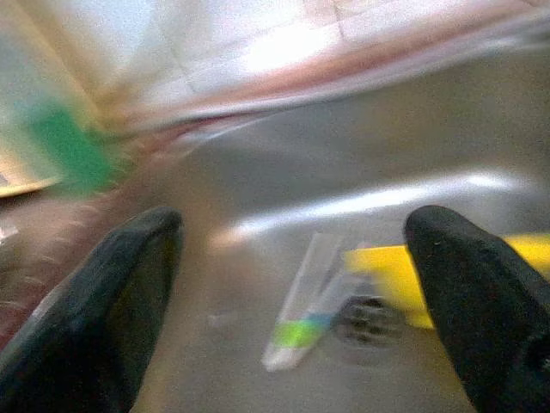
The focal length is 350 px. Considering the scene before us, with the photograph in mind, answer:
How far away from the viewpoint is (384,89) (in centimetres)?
30.1

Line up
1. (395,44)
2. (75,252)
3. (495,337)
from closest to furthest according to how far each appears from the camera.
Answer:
1. (495,337)
2. (75,252)
3. (395,44)

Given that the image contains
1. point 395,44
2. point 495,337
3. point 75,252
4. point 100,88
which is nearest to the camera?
point 495,337

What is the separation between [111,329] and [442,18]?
1.302 feet

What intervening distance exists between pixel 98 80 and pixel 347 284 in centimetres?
35.5

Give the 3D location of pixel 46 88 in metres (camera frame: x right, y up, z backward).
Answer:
(-0.180, 0.091, -0.272)

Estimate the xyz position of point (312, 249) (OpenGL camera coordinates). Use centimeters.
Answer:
(4.3, -5.1, -38.2)

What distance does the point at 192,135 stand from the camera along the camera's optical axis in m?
0.367

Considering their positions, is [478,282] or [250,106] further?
[250,106]

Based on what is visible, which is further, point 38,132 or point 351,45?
point 351,45

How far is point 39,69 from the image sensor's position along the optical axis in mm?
267

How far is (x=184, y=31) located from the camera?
389 millimetres

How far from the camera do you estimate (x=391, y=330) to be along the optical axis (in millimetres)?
291

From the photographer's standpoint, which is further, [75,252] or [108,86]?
[108,86]

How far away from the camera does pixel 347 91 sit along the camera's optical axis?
31.0cm

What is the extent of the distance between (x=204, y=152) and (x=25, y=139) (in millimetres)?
156

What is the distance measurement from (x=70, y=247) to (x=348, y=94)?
267 millimetres

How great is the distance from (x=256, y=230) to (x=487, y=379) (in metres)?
0.353

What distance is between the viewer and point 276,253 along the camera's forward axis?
15.62 inches

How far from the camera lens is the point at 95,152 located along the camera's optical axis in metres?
0.307

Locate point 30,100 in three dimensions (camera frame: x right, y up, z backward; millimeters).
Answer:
(-189, 80, -266)

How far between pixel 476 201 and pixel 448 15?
18.5 centimetres

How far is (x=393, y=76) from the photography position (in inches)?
11.60
